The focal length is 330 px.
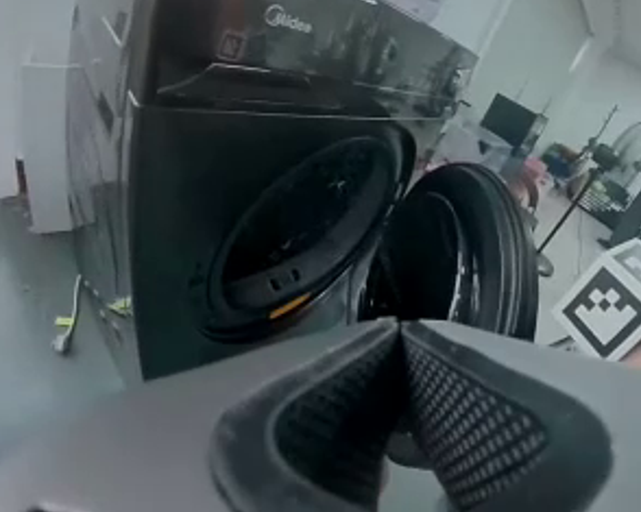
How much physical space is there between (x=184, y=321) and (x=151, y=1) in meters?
0.38

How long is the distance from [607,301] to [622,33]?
20.392ft

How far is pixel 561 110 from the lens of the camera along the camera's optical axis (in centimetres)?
411.1

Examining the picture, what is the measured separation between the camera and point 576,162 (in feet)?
12.82

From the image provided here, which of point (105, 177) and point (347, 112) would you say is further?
point (347, 112)

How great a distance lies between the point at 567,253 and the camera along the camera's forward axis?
9.067 feet

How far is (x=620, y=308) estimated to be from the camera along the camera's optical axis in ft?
0.58

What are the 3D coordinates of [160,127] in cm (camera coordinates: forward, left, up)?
(23.8, 12.8, 9.2)

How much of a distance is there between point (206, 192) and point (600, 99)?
608.1 cm

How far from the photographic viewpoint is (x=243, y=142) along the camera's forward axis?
0.30 metres

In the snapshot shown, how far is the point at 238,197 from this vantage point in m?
0.36

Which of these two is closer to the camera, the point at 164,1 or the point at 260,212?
the point at 164,1

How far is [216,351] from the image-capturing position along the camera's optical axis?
0.58 metres

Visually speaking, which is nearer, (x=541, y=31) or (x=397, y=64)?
(x=397, y=64)

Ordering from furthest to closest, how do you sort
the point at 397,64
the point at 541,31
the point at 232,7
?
the point at 541,31 → the point at 397,64 → the point at 232,7

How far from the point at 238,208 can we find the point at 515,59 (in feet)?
10.45

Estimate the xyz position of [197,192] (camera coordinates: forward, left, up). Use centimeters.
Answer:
(31.2, 11.9, 5.6)

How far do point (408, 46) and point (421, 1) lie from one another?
253mm

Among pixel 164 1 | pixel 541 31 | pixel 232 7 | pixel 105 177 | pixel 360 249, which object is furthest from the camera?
pixel 541 31

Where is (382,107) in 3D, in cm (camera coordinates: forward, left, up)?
(39.8, -7.8, 19.6)

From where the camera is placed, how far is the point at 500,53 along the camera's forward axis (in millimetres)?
2052

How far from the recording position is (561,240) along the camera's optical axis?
9.727 ft

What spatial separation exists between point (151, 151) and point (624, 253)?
0.38 meters
